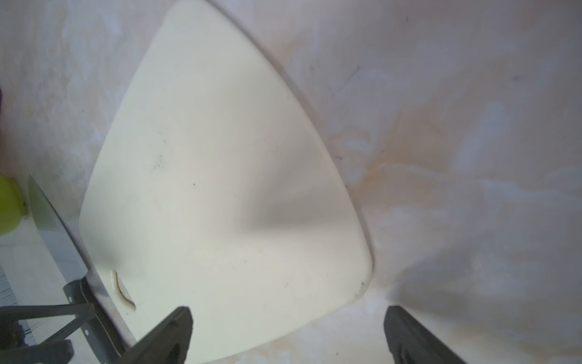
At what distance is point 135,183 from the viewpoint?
0.557 feet

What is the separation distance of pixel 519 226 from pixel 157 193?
20.7 centimetres

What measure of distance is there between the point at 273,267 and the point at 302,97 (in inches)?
3.74

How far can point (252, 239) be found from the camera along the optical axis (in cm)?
13.1

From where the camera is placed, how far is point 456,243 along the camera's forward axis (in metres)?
0.085

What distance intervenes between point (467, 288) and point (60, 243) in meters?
0.448

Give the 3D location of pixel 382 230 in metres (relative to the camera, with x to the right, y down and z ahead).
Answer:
(0.045, 0.019, 0.096)

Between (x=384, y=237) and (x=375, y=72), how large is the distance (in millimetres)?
68

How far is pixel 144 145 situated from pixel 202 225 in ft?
0.240

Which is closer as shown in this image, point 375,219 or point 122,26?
point 375,219

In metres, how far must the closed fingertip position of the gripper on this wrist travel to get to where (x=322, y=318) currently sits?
0.041

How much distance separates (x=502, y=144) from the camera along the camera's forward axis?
0.072 metres

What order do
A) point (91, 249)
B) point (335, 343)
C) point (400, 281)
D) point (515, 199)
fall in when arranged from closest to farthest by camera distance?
point (515, 199) → point (400, 281) → point (335, 343) → point (91, 249)

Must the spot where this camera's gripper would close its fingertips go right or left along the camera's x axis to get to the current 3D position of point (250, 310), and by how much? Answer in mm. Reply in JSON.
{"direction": "left", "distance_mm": 28}

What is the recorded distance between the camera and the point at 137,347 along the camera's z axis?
0.066m

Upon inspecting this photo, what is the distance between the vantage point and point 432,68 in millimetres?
75

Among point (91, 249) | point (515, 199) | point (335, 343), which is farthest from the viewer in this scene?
point (91, 249)

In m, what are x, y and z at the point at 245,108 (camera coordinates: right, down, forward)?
(-0.023, -0.040, 0.112)

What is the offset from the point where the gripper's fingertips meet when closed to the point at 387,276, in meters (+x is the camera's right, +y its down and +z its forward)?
(0.048, -0.010, 0.005)

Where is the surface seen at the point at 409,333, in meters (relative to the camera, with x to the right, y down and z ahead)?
(0.045, 0.050, 0.076)

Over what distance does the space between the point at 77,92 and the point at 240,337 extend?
9.56 inches

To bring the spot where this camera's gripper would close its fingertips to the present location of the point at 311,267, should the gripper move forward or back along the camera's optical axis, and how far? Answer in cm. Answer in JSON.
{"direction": "forward", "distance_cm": 2.2}

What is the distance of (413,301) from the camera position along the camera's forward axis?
0.098 metres

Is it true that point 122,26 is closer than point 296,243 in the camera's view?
No

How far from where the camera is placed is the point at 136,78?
143 millimetres

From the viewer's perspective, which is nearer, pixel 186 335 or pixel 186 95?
pixel 186 335

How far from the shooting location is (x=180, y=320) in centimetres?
8.2
